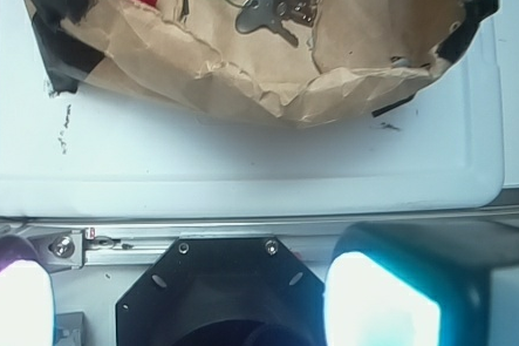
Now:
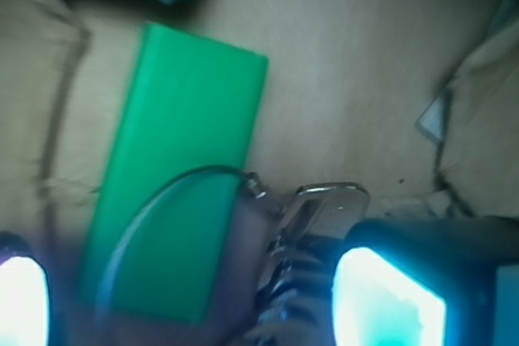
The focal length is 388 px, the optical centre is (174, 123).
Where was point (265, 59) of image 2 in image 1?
out of view
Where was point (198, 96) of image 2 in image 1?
out of view
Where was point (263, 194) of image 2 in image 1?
out of view
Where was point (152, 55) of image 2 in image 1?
out of view
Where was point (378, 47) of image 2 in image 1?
out of view
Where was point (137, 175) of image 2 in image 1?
out of view
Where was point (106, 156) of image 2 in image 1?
out of view
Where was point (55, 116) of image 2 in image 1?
out of view
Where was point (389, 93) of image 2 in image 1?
out of view
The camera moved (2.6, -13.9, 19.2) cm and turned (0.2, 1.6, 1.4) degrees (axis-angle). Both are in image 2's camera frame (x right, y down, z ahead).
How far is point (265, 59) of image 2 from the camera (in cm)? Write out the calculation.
In image 1: out of view, so can't triangulate
Depth ≈ 8.7 cm
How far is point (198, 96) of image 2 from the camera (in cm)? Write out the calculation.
In image 1: out of view, so can't triangulate
Depth ≈ 8.4 cm
